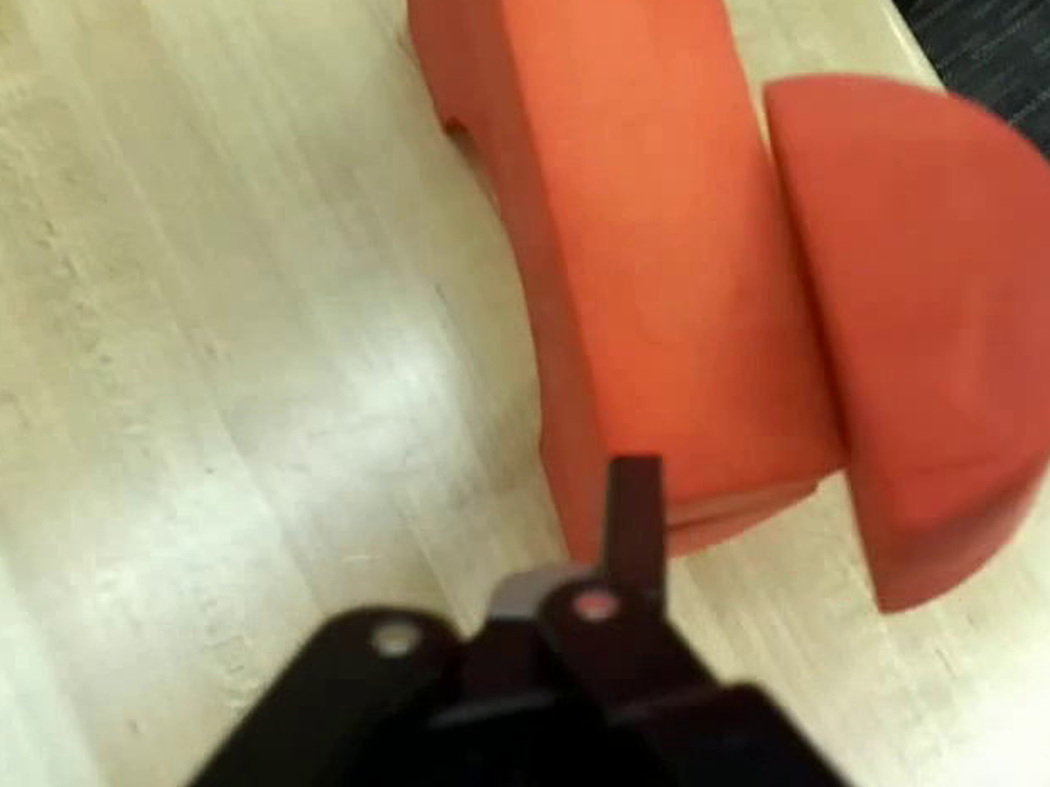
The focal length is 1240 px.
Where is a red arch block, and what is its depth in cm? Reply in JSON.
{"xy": [627, 127], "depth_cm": 19.7}
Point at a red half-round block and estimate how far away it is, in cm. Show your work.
Position in the image: (959, 294)
Opposite edges: (907, 85), (1010, 540)
Span in the image = sqrt((1010 - 907)^2 + (540 - 85)^2) = 467 px
True span ≈ 7.5 cm
Depth = focal length * true span / span in the image = 1240 * 7.5 / 467 = 19.9 cm
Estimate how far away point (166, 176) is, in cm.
30.0
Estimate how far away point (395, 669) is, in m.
0.108
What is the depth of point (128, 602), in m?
0.277
